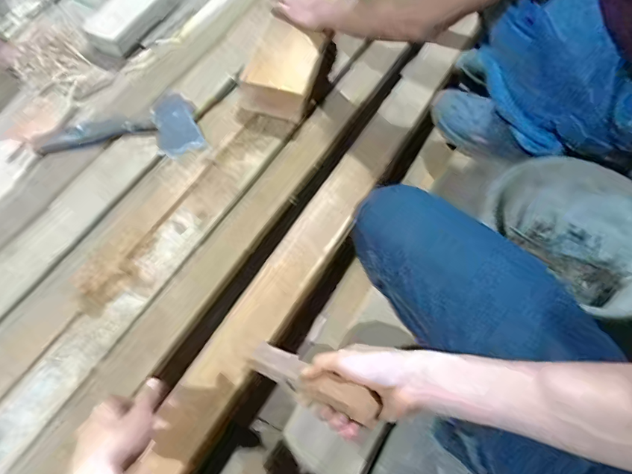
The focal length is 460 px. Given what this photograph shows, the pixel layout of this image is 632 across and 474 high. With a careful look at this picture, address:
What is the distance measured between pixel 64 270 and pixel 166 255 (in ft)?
0.474

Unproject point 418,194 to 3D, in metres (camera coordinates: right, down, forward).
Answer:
(0.123, -0.051, 0.551)

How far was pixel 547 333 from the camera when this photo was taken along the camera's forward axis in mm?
457

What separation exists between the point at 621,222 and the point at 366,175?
1.437 ft

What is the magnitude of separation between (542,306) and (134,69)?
3.408 ft

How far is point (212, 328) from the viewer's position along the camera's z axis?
68.5cm

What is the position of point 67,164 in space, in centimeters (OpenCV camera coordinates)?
(-45.8, -13.3, 86.1)

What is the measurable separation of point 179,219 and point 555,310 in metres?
0.561

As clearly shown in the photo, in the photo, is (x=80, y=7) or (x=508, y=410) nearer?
(x=508, y=410)

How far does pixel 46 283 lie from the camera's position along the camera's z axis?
2.231ft

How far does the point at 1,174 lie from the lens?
88.5 cm

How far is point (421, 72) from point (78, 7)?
903 millimetres

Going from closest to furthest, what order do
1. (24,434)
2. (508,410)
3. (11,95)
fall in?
1. (508,410)
2. (24,434)
3. (11,95)

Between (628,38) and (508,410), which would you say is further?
(628,38)

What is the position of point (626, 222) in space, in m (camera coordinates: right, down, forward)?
(0.522, -0.025, 0.766)

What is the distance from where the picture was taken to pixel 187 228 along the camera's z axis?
0.759 meters

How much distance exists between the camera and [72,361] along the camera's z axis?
63.0 cm

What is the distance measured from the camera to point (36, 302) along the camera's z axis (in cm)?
66.3

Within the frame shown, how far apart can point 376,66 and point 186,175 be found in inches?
19.78

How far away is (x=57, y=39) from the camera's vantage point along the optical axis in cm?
115.4

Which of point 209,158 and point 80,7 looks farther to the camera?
point 80,7

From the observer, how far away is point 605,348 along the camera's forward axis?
44.5 centimetres

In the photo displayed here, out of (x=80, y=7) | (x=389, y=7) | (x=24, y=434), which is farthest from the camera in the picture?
(x=80, y=7)
